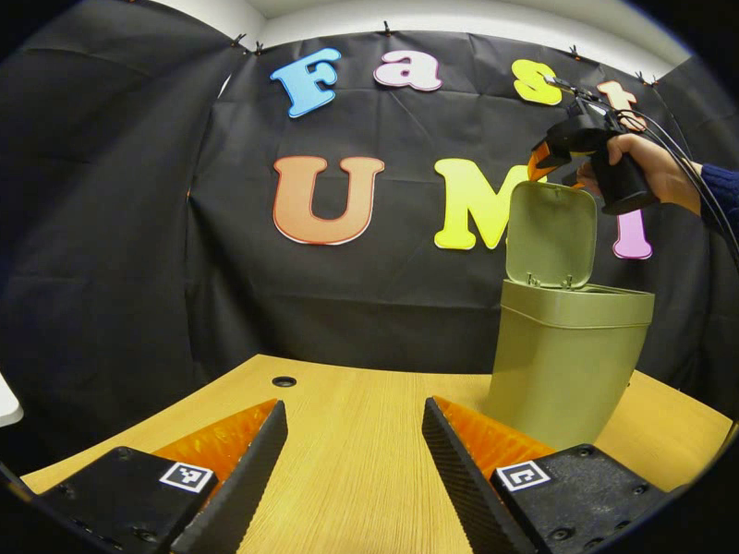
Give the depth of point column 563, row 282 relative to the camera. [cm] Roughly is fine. 42cm
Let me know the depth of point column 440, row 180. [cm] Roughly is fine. 75cm
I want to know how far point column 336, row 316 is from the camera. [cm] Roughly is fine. 73cm
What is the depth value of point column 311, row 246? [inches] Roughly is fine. 29in
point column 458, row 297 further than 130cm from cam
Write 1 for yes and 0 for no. 0
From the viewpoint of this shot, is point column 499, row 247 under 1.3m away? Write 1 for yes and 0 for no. 1
